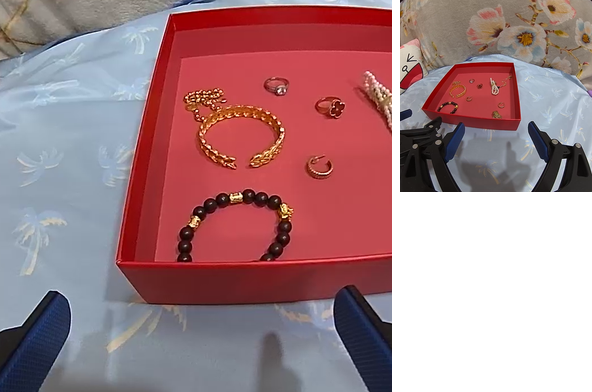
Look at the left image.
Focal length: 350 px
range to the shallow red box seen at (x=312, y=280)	14 centimeters
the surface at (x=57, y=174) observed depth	26 centimeters
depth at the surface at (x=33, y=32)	41 centimeters
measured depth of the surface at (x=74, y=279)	19 centimeters
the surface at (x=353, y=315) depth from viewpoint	10 centimeters
